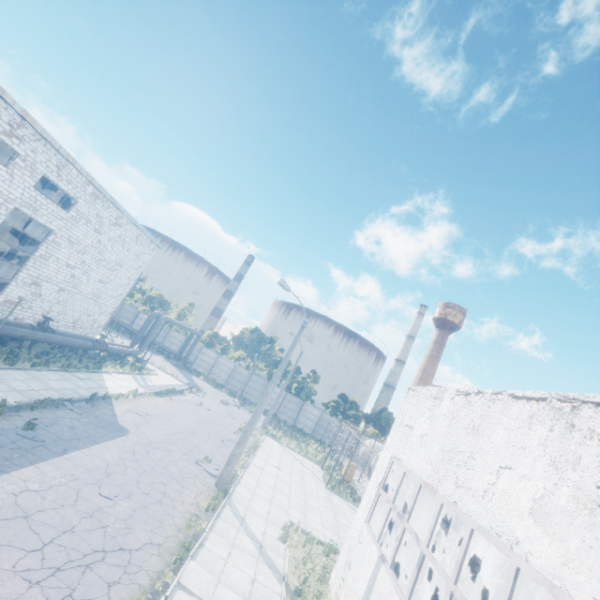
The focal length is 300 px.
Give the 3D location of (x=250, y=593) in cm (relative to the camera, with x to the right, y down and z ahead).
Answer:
(-143, 856, 874)

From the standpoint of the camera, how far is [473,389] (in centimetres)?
821

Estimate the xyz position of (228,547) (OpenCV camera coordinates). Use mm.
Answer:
(-2434, 8414, 10180)

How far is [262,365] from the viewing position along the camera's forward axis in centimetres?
4638

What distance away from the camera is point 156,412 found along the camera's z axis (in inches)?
757

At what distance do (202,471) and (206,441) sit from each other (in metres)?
4.51

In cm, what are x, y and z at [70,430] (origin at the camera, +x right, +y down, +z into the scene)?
(-919, 524, 1203)

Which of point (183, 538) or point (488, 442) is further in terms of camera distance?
point (183, 538)

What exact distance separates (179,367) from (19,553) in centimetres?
3474

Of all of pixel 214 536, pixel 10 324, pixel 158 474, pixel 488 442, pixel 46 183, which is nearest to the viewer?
pixel 488 442

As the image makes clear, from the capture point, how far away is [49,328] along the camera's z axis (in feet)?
64.8

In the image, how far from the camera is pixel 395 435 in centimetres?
1188

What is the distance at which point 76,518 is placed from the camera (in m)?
8.08

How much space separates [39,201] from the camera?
1847 centimetres

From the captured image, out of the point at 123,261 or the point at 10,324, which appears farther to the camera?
the point at 123,261

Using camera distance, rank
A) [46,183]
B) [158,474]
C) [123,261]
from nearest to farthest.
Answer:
[158,474] < [46,183] < [123,261]

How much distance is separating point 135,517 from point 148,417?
9234 millimetres

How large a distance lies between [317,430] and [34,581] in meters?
39.7

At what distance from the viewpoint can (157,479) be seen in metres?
11.9

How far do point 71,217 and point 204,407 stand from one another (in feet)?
59.2

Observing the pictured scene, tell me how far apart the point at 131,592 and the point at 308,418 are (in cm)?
3802

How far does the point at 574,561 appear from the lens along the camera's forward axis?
13.2ft

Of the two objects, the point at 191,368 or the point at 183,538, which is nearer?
the point at 183,538
